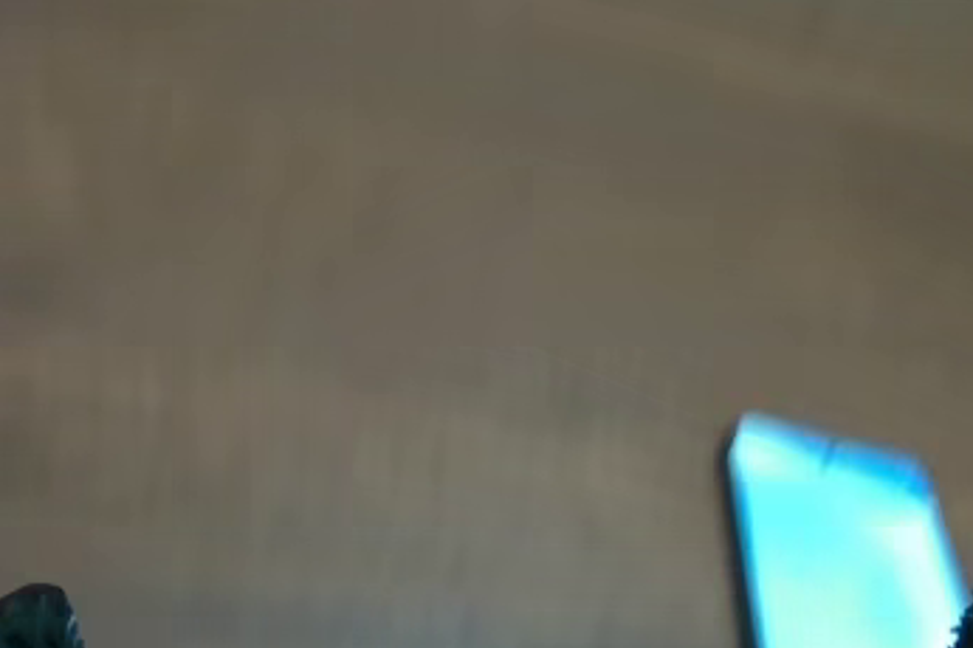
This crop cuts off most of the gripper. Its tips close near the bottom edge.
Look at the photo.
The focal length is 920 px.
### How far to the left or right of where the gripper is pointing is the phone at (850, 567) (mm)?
right by 95 mm

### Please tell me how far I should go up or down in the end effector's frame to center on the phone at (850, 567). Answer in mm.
down by 117 mm

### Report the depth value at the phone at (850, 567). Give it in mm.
roughly 274 mm

